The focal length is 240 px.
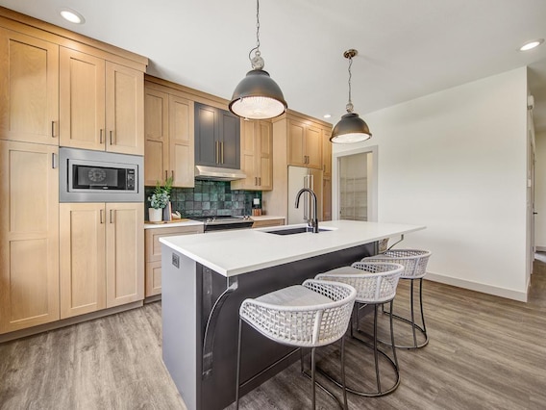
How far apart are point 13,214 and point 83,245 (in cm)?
55

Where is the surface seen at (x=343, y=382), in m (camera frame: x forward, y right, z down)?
(1.19, 0.34, 0.86)

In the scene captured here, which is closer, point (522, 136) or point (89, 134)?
point (89, 134)

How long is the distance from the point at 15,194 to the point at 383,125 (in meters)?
4.68

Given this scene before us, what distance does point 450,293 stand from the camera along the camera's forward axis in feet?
10.3

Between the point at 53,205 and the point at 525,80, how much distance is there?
502 cm

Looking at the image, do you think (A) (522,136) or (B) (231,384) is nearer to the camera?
(B) (231,384)

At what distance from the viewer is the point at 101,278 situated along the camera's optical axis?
7.49ft

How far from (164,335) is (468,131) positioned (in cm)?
410

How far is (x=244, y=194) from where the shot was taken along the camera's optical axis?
4307mm

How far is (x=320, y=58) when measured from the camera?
2.60 m

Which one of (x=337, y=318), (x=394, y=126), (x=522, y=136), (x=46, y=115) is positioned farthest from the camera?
(x=394, y=126)

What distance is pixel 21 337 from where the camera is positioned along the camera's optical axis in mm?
1961

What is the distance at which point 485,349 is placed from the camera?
1.98 meters

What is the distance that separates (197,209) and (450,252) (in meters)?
3.62

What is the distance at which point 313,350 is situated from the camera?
1.08 m

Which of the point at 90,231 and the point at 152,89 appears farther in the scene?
the point at 152,89

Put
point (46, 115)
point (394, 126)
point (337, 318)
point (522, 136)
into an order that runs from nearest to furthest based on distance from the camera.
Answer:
point (337, 318)
point (46, 115)
point (522, 136)
point (394, 126)

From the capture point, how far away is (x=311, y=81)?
311 centimetres

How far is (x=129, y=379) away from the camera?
154cm

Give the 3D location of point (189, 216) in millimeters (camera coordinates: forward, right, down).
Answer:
(3559, -1249, 164)

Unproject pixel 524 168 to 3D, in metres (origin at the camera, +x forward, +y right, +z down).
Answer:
(2.89, 2.83, -0.41)

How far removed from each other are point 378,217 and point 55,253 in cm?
424
